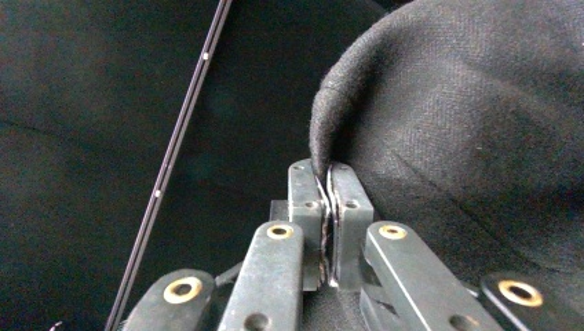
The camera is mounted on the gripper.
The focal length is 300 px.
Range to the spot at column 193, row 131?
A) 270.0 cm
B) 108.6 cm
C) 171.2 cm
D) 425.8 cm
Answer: B) 108.6 cm
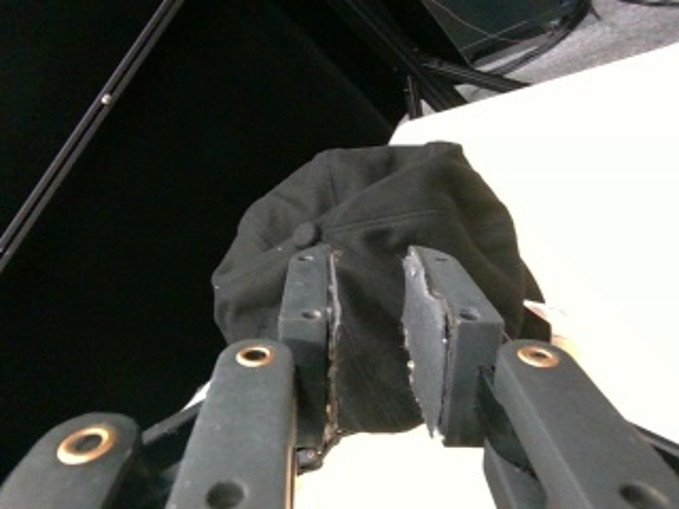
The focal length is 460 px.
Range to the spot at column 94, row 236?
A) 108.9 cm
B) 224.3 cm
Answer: A) 108.9 cm
